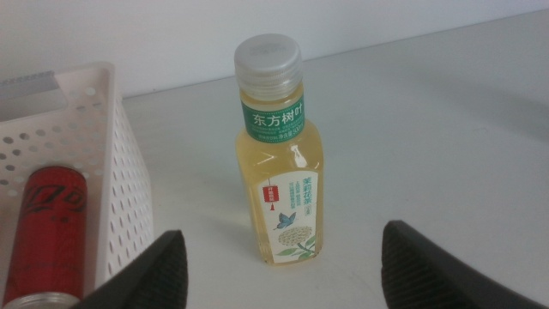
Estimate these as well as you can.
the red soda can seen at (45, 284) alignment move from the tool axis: 16.2 centimetres left; 11.0 centimetres down
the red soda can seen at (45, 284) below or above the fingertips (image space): below
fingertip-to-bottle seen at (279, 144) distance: 12.8 centimetres
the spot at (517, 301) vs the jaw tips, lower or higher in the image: lower
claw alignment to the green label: 0.5 centimetres left; 0.0 centimetres up
